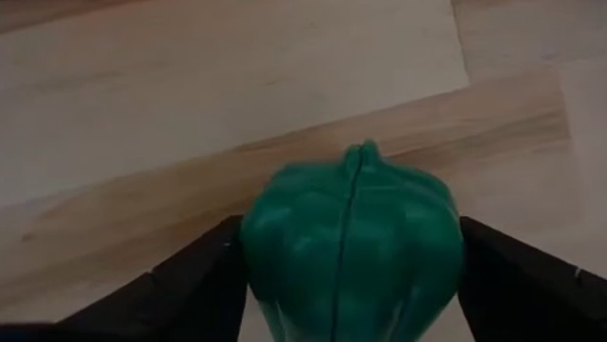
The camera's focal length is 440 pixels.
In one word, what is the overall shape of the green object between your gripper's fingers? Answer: Rounded
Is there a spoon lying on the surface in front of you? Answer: No, there is no spoon in view.
I want to know how far the rounded green pepper @ [350, 261] is from the surface at [550, 307]. Answer: About 33mm apart.
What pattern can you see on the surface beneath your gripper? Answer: Wood grain in planks
